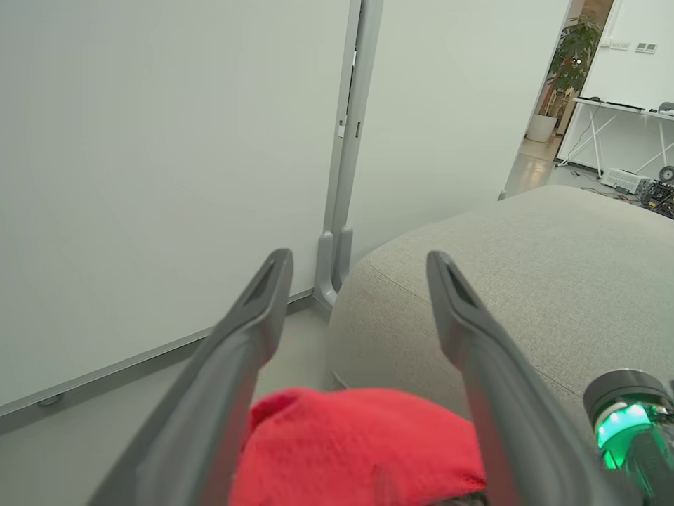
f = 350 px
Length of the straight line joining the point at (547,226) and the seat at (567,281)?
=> 23 cm
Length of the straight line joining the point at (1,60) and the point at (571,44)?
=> 486 cm
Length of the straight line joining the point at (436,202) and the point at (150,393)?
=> 94 cm
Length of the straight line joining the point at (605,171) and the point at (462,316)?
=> 408 cm
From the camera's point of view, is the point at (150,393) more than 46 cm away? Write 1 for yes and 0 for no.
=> 1
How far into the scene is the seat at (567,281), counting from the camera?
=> 50 cm
